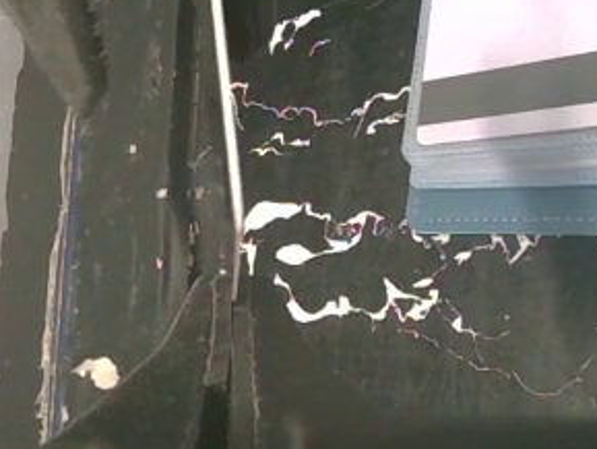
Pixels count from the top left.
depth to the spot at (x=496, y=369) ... 235 mm
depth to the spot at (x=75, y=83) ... 139 mm
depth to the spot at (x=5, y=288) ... 412 mm
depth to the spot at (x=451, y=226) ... 245 mm
